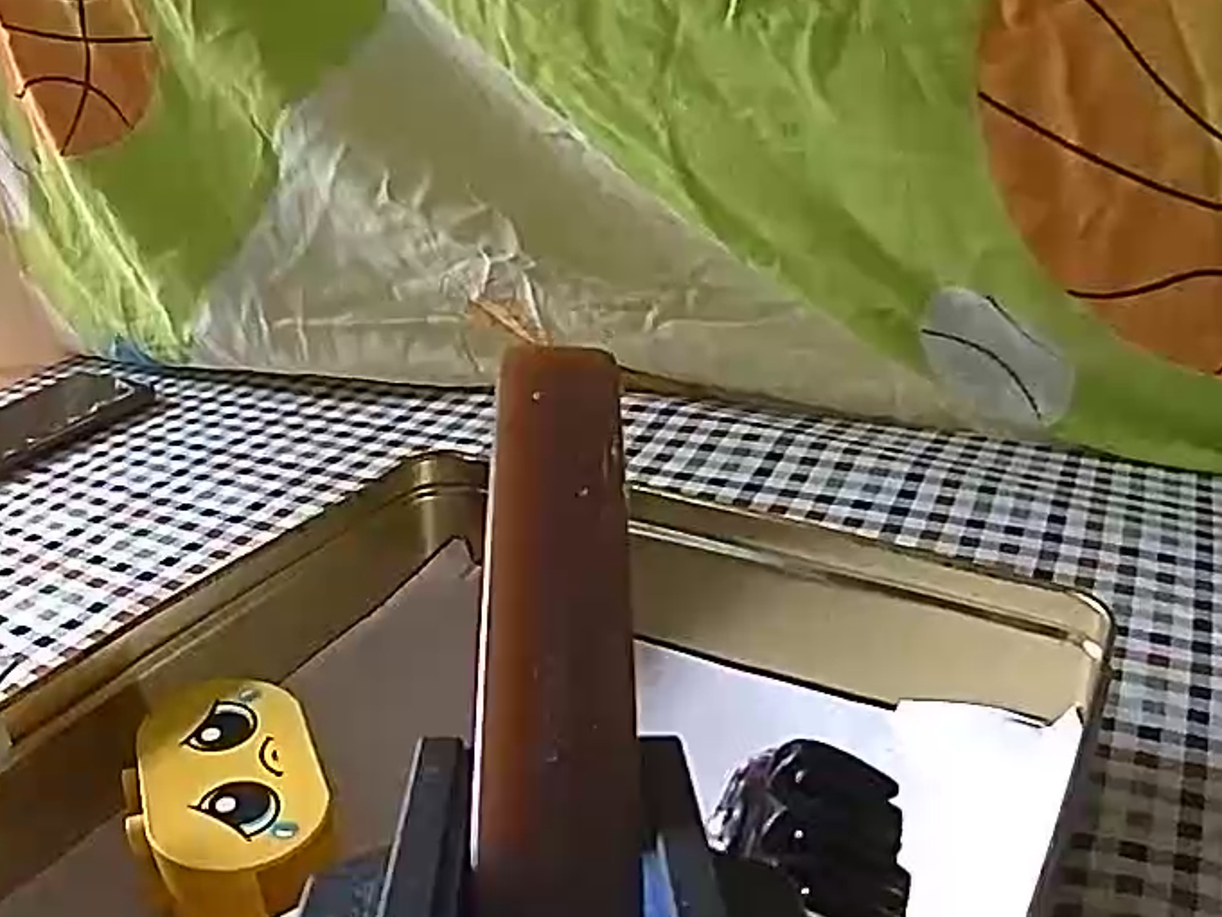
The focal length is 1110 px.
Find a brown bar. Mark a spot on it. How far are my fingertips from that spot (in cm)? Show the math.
Where the fingertips would meet: at (546, 789), depth: about 12.9 cm
Brown bar: at (559, 808), depth: about 10.6 cm
Forward = object depth - fingertip depth = 10.6 - 12.9 = -2.3 cm
Right of the fingertips: about 0.1 cm
Down from the fingertips: about -0.5 cm
Distance = sqrt(forward^2 + right^2 + down^2) = sqrt((-2.3)^2 + 0.1^2 + (-0.5)^2) = 2.4 cm
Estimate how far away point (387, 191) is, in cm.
47.8
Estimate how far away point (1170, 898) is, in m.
0.204
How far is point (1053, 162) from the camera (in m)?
0.342
